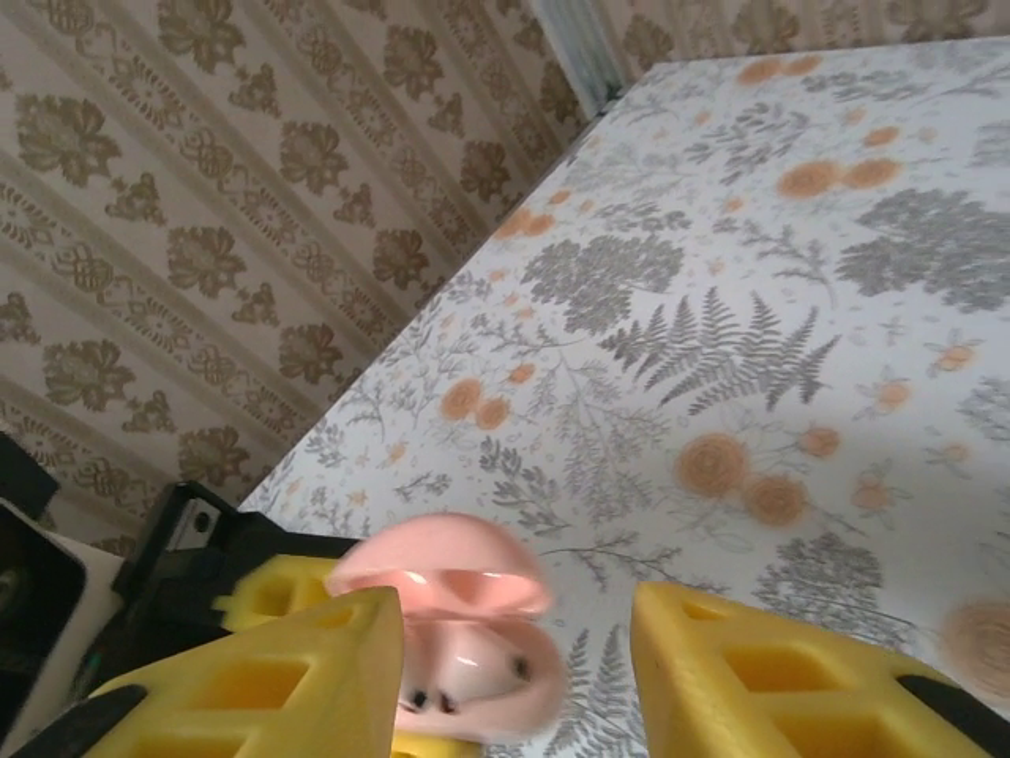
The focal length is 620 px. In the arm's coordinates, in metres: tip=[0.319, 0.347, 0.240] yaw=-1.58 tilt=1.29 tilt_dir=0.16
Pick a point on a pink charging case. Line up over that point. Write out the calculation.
Pink charging case: at (485, 679)
Where the gripper would land: below the picture
Error right in the picture: about -0.020 m
Error up in the picture: about 0.002 m
Picture right, in the arm's axes = (cos(yaw), sin(yaw)) = (cos(-1.58), sin(-1.58)) = (-0.009, -1.000)
Picture up, in the arm's axes = (-sin(yaw), cos(yaw)) = (1.000, -0.009)
Move = error right * picture right + error up * picture up = -0.020 * (-0.009, -1.000) + 0.002 * (1.000, -0.009) = (0.002, 0.020) m
Target = tip + move = (0.319, 0.347) + (0.002, 0.020) = (0.321, 0.367) m
Distance to move = sqrt(0.002^2 + 0.020^2) = 0.02010 m
Lined up before the move (within 0.02 m)? 0.02010 >= 0.02, so no
